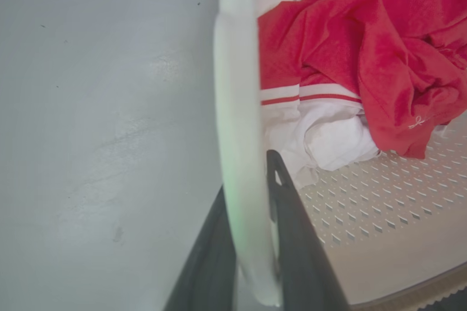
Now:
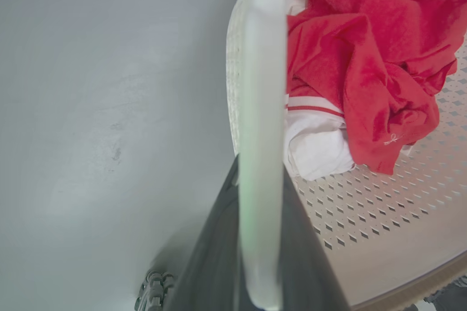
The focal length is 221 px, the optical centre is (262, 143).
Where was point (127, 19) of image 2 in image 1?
[120, 49]
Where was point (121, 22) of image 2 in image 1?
[112, 55]
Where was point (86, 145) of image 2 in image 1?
[86, 209]
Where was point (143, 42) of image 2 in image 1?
[144, 79]
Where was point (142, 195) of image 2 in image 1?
[158, 257]
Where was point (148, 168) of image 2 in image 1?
[164, 229]
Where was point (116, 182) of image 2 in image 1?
[126, 246]
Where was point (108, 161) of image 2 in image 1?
[114, 225]
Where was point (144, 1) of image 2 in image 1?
[139, 24]
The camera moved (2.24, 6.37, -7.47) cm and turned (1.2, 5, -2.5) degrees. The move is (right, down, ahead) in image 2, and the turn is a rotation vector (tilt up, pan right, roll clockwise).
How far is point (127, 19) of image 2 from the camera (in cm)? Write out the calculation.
Same point in image 1: (120, 49)
Lens distortion: too large to triangulate
Depth ~ 25.4 cm
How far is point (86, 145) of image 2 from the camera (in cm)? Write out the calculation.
Same point in image 1: (86, 209)
Lens distortion: too large to triangulate
Depth ~ 28.3 cm
